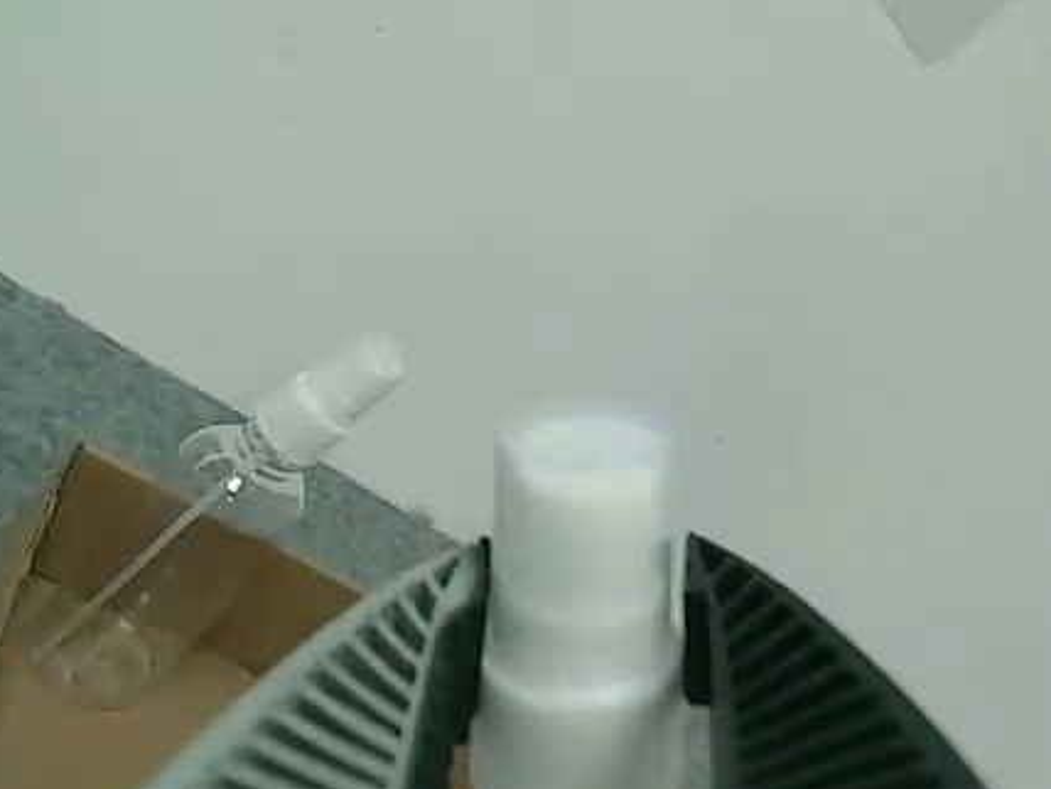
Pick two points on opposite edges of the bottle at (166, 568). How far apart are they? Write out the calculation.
Actual size ≈ 14.2 cm
Edge pixels: (61, 692), (363, 340)
Apparent size = √((363 − 61)² + (692 − 340)²) = 464 px
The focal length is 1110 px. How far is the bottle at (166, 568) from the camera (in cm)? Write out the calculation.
Distance from the camera = focal length × actual size / apparent size = 1110 × 14.2 / 464 = 34.0 cm
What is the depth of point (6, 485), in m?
0.377
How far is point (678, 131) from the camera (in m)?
0.503
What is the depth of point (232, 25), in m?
0.439
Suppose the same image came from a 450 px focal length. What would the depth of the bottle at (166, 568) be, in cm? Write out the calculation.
Distance from the camera = focal length × actual size / apparent size = 450 × 14.2 / 464 = 13.8 cm
